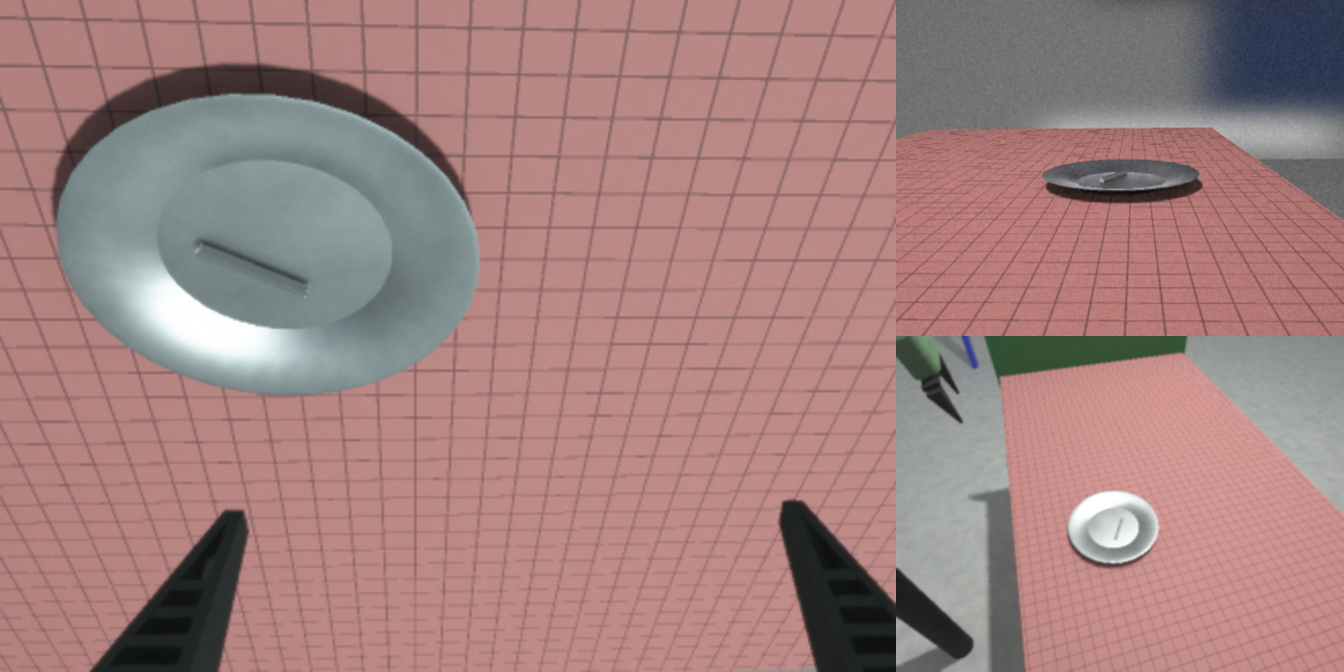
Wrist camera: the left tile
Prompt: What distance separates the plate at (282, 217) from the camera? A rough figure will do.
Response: Roughly 474 millimetres

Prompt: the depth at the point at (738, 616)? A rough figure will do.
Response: Roughly 804 millimetres

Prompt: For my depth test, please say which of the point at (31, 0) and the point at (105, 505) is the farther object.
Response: The point at (105, 505)

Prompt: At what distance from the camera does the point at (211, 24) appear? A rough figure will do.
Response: Roughly 404 millimetres

